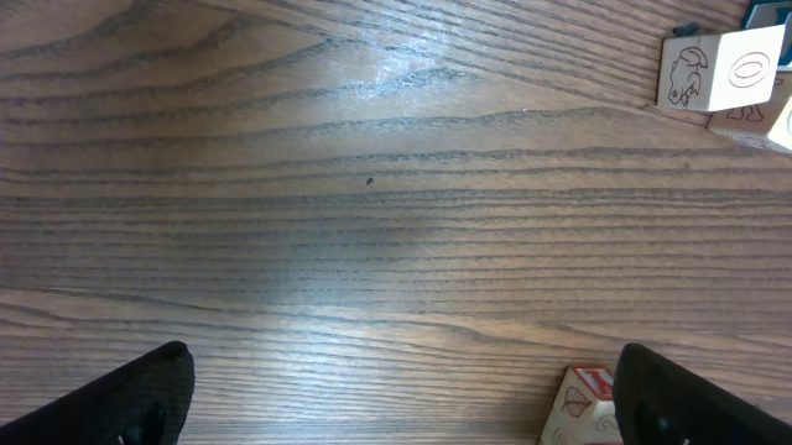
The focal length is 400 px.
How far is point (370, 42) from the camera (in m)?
0.158
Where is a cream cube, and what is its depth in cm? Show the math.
Position in the image: (719, 67)
Edge pixels: (717, 35), (726, 108)
Span in pixels = sqrt((726 - 717)^2 + (108 - 35)^2) = 74 px
Real span: about 3.0 cm
Depth = focal length * real span / span in pixels = 400 * 3.0 / 74 = 16.2 cm
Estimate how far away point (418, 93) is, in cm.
16.9
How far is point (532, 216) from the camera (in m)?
0.203
